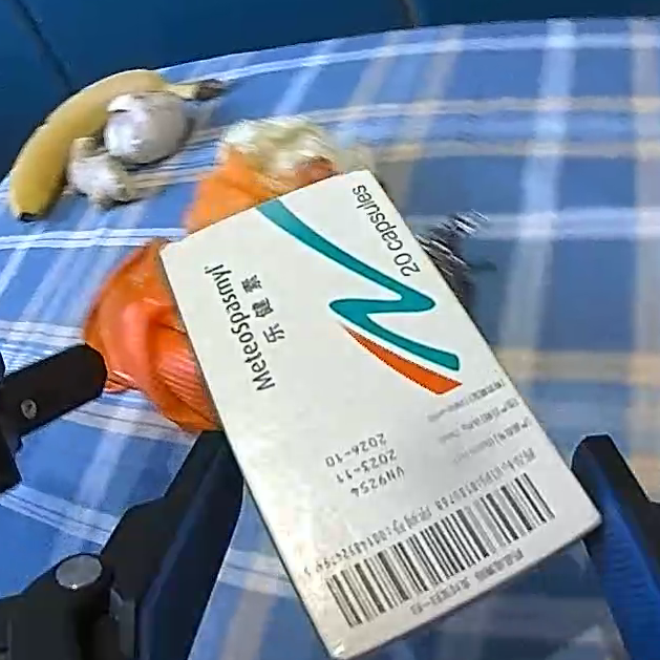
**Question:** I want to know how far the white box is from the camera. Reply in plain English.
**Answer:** Maybe 9.9 cm.

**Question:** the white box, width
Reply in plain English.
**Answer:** Roughly 4.8 cm.

